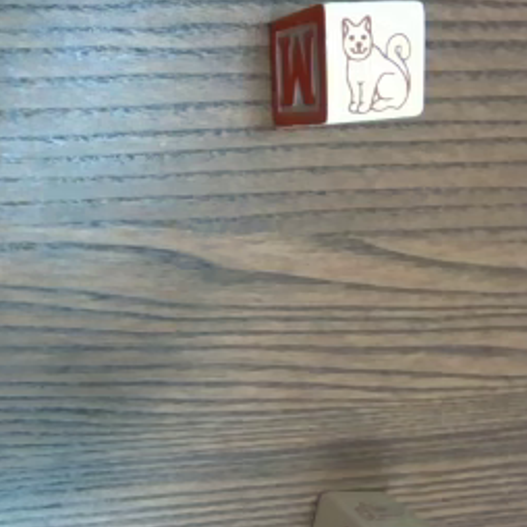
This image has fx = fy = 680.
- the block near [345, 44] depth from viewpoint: 7 in
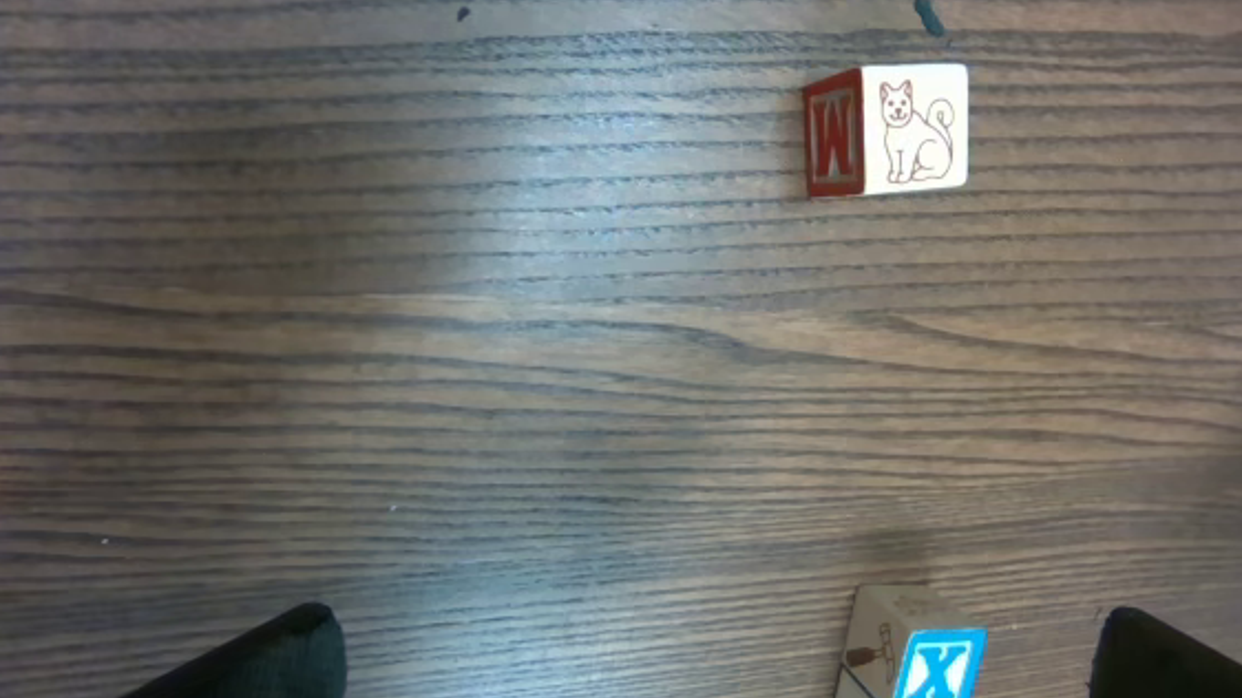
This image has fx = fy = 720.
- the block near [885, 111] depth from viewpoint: 7 in
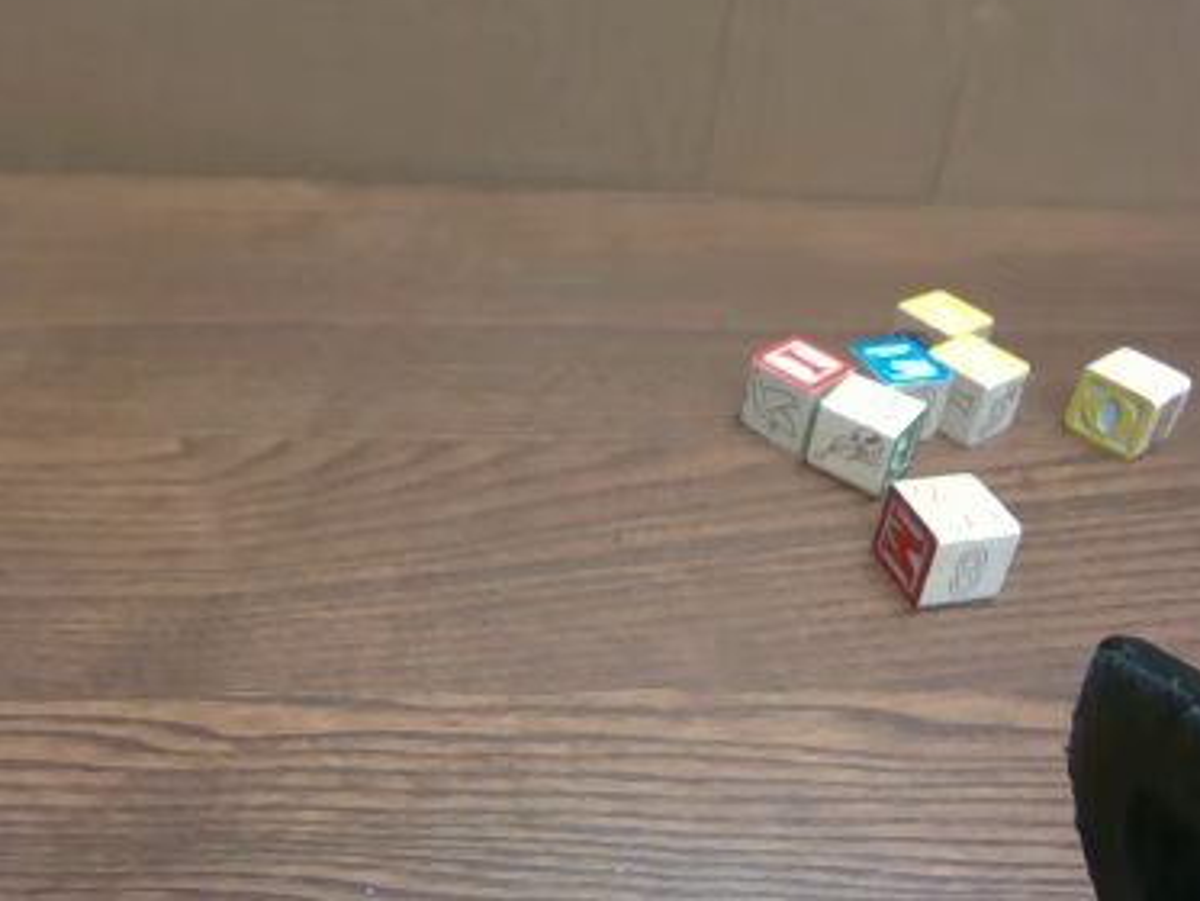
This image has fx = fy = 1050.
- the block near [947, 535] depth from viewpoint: 13 in
